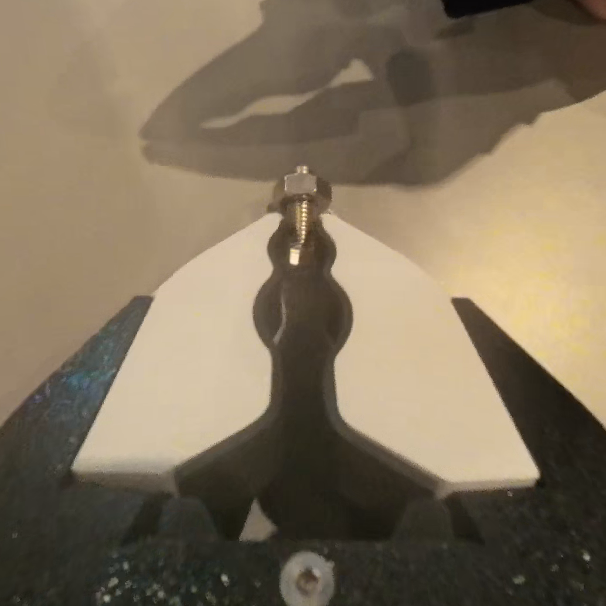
> What's the camera's distance to the nut at 300,190? In inches, please.
Roughly 5.8 inches.
> What's the camera's distance to pixel 81,29? In inches, please.
Roughly 7.3 inches.
> What's the camera's distance to pixel 197,133? In inches, please.
Roughly 6.6 inches.
